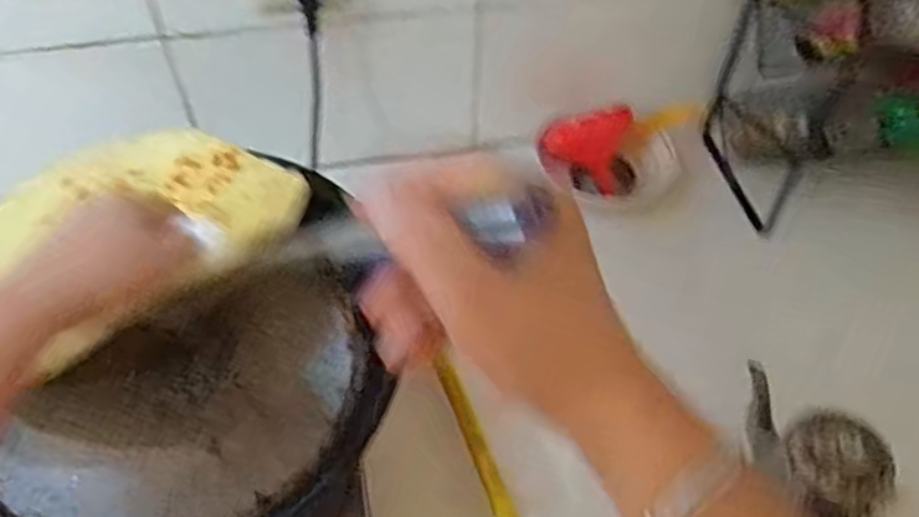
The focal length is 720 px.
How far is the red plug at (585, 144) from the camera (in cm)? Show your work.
Edges: (536, 143), (623, 143)
Actual size ≈ 10.2 cm
Apparent size = 623 − 536 = 87 px
Depth = focal length × actual size / apparent size = 720 × 10.2 / 87 = 84.4 cm
